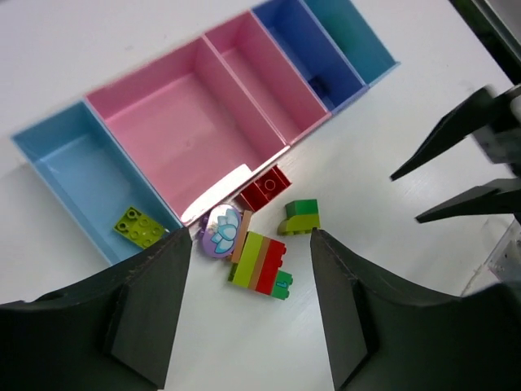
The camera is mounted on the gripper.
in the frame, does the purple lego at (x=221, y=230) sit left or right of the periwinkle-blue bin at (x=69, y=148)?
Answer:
right
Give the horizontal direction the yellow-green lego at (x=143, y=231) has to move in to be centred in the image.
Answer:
right
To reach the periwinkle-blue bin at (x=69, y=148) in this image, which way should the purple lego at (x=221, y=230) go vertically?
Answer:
up
